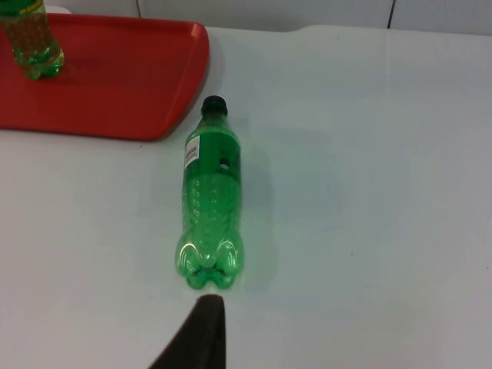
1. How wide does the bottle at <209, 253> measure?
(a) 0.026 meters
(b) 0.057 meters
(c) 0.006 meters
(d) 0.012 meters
(b)
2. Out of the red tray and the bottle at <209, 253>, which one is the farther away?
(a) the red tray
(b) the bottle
(a)
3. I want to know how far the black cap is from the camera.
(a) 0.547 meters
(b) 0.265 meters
(a)
